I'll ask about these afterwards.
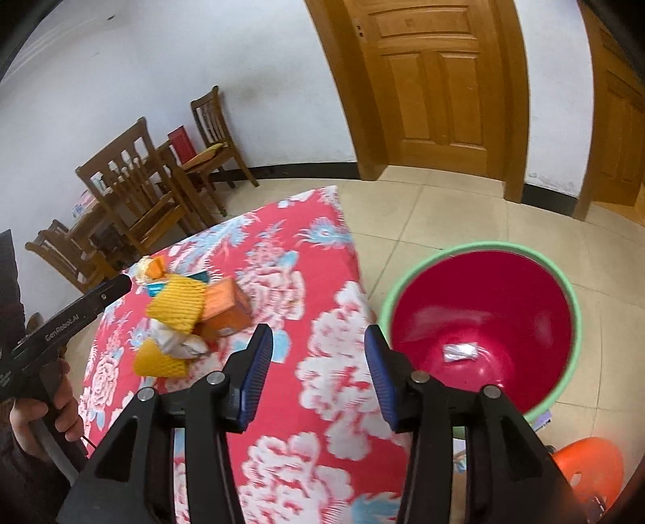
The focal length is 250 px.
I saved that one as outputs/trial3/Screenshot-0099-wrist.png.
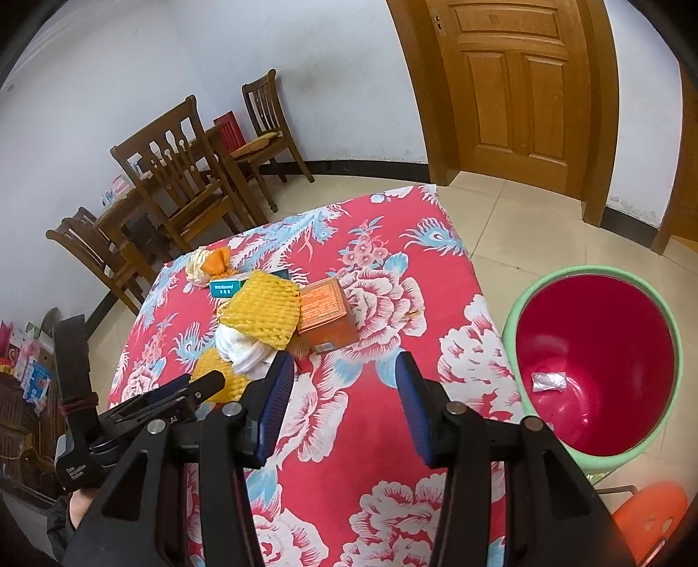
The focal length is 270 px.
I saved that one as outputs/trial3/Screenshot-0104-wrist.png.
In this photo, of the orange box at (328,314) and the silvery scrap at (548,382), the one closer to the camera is the orange box.
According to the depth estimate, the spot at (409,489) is 5.9 inches from the camera.
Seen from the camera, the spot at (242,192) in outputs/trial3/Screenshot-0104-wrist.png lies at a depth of 54.2 inches.
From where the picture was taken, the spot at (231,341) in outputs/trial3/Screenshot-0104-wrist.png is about 8.6 inches away.
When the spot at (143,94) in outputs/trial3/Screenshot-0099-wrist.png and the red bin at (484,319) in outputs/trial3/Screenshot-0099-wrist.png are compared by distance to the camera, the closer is the red bin at (484,319) in outputs/trial3/Screenshot-0099-wrist.png.
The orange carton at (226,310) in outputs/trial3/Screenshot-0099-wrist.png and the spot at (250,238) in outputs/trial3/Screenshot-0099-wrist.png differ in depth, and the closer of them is the orange carton at (226,310) in outputs/trial3/Screenshot-0099-wrist.png.
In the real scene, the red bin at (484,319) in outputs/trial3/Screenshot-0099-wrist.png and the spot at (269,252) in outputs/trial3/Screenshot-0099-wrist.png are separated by 14.9 inches, point to point.
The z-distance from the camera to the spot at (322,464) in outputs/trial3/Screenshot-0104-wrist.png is 7.1 inches.
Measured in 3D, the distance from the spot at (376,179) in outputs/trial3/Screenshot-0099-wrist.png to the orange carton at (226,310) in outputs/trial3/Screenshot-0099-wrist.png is 56.1 inches.
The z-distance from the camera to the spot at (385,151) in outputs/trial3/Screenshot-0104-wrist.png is 57.5 inches.
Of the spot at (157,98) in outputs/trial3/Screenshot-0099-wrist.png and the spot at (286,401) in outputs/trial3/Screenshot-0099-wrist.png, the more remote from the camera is the spot at (157,98) in outputs/trial3/Screenshot-0099-wrist.png.
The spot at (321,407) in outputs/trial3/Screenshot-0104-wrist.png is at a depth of 8.5 inches.
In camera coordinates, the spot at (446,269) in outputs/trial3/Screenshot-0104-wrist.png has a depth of 10.9 inches.
